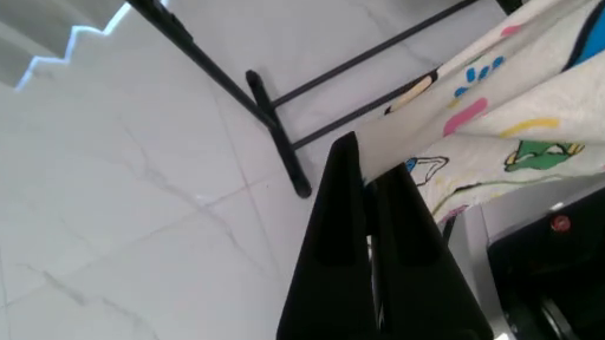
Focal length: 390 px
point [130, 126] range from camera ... 120.6 cm
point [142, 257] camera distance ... 109.2 cm
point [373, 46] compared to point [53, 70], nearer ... Point [373, 46]
